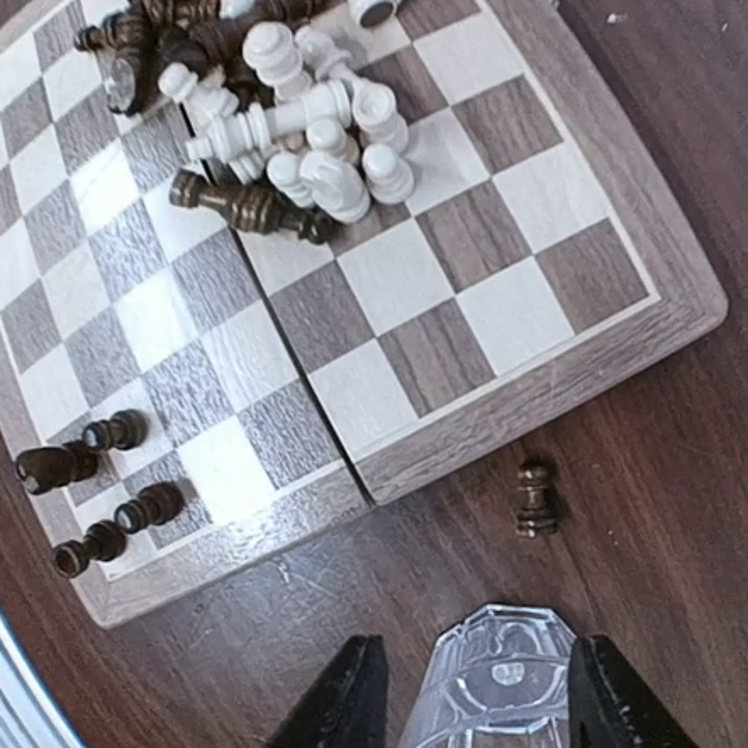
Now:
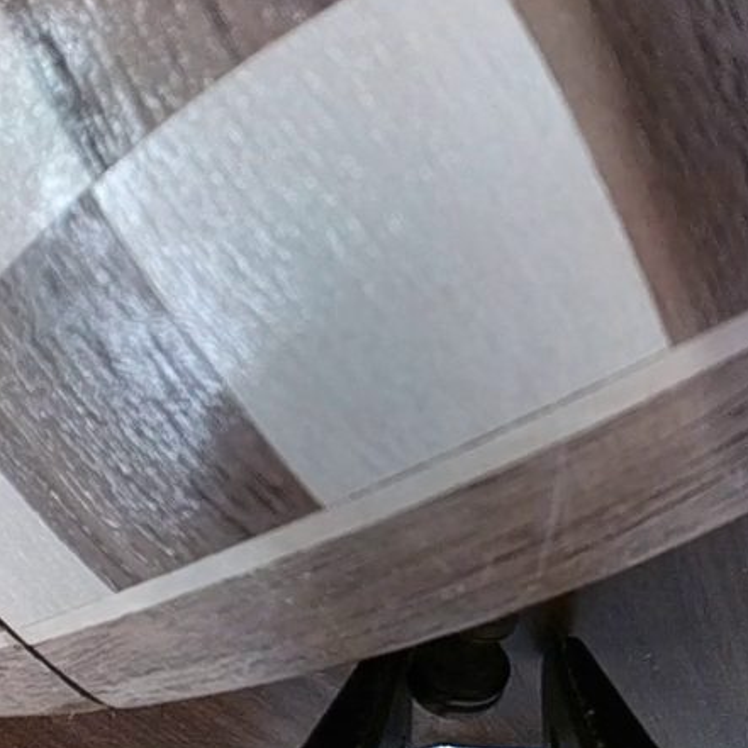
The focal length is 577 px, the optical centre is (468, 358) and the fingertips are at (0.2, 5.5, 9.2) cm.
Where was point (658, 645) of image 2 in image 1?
[613, 524]
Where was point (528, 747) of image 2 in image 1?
[548, 610]
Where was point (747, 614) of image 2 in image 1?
[656, 510]
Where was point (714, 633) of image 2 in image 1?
[643, 522]
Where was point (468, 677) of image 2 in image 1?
[533, 489]
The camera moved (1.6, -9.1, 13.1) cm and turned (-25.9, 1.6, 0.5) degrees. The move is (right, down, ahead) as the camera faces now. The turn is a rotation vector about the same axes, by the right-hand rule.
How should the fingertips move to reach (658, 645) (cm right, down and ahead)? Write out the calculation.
Match in image 1: (613, 524)
Lens distortion: large, but it has little effect on this depth
Without the rotation = (613, 524) rotated by (25.9, -1.6, -0.5) degrees = (593, 256)
Parallax in y = 256 − 645 = -389 px
Pixels from centre = 256 − 358 = -102 px
Depth = (focal length × move down − pixels from centre × move ahead) ÷ parallax = (577 × (-9.1) − (-102) × 13.1) ÷ (-389) = (-5250.7 − (-1336.2)) ÷ (-389) = -3914.5 ÷ (-389) = 10.1 cm
Right of the camera ≈ 3.8 cm
Down from the camera ≈ 5.7 cm
From the fingertips = (right, down, depth) − fingertips = (3.8, 5.7, 10.1) − (0.2, 5.5, 9.2) = (3.6, 0.2, 0.9) cm
Between the fingers? maybe
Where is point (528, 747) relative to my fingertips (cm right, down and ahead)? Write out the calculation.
Match in image 1: (548, 610)
Lens distortion: too large to triangulate
Estimated depth ≈ 11.3 cm
Right of the camera ≈ 1.4 cm
Down from the camera ≈ 9.1 cm
From the fingertips = (right, down, depth) − fingertips = (1.4, 9.1, 11.3) − (0.2, 5.5, 9.2) = (1.2, 3.6, 2.1) cm
Between the fingers? no
